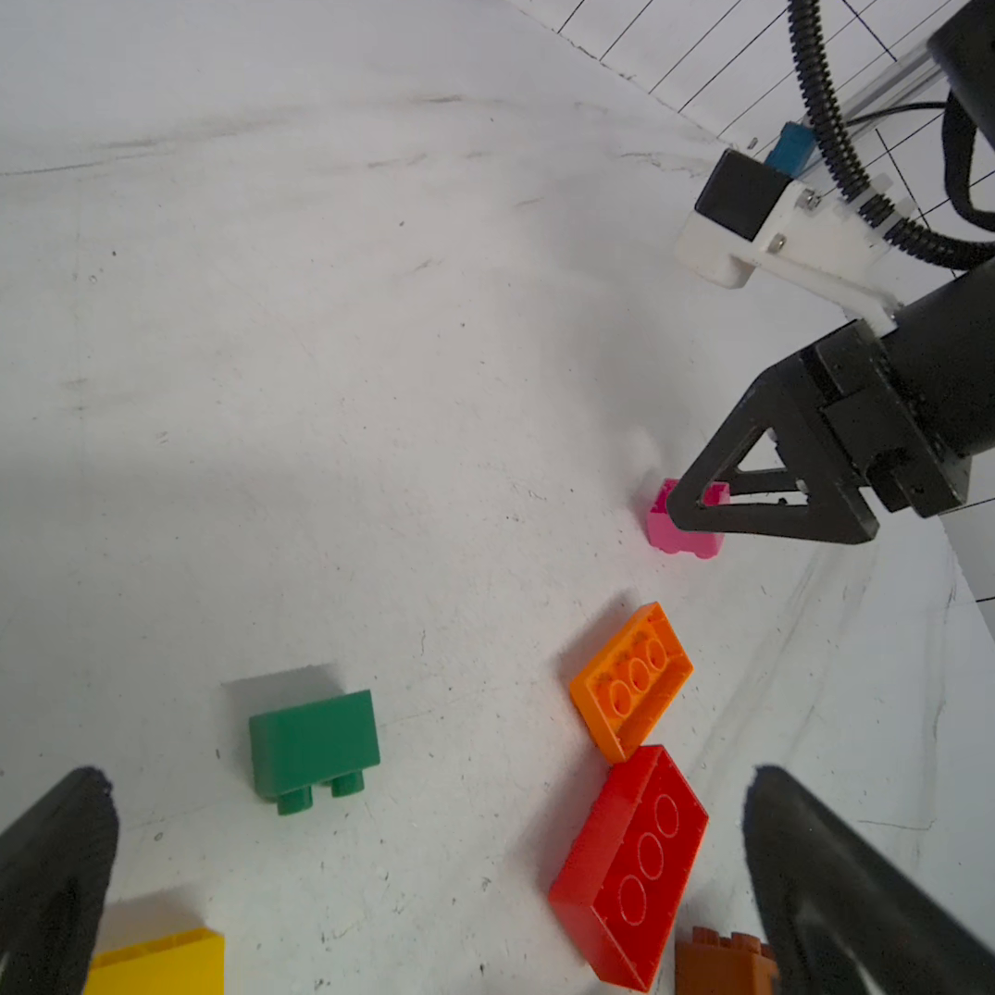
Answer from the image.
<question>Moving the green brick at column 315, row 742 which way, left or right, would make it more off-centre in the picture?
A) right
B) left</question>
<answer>B)</answer>
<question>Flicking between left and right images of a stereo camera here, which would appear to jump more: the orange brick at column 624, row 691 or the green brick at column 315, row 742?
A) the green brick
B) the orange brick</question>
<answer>A)</answer>
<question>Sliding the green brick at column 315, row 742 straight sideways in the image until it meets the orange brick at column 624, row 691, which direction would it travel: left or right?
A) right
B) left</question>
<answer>A)</answer>
